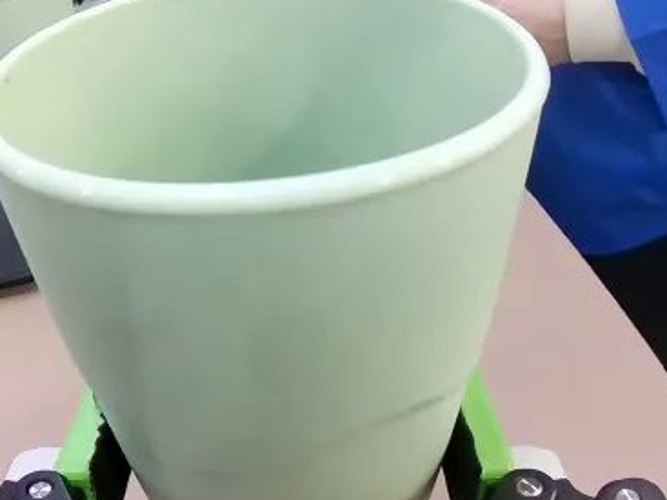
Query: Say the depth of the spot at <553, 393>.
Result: About 30cm from the camera.
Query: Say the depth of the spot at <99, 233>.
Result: About 6cm from the camera.
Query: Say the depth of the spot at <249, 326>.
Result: About 7cm from the camera.
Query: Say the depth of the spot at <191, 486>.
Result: About 10cm from the camera.
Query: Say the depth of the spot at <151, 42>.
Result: About 11cm from the camera.
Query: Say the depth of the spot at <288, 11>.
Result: About 12cm from the camera.
